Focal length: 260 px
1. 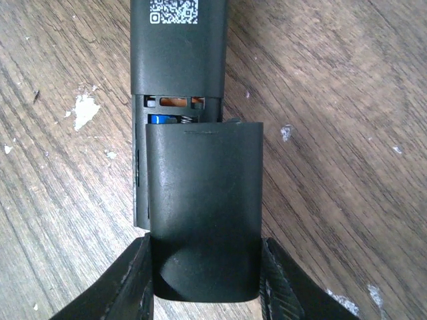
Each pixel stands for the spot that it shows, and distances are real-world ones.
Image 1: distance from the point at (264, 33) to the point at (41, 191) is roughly fifteen centimetres
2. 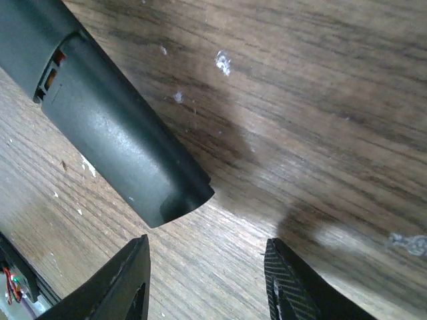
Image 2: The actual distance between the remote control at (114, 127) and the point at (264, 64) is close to five centimetres.
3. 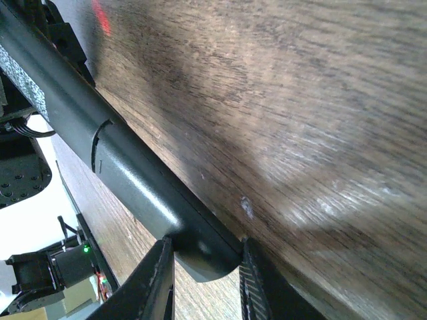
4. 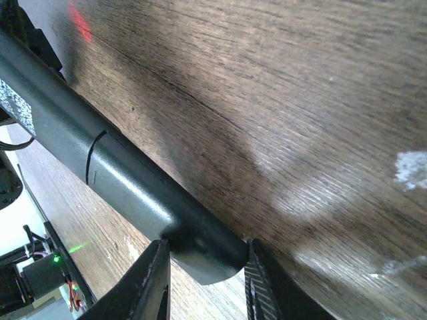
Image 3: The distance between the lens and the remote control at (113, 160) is nine centimetres.
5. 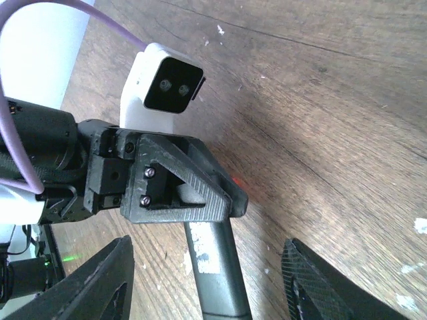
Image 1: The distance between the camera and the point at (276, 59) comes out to twelve centimetres.
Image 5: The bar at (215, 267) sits seventeen centimetres from the camera.
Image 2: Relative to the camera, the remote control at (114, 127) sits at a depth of eight centimetres.
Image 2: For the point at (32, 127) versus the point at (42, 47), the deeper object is the point at (32, 127).
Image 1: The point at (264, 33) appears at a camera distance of thirteen centimetres.
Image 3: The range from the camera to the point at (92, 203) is thirty-seven centimetres.
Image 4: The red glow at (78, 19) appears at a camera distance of fourteen centimetres.
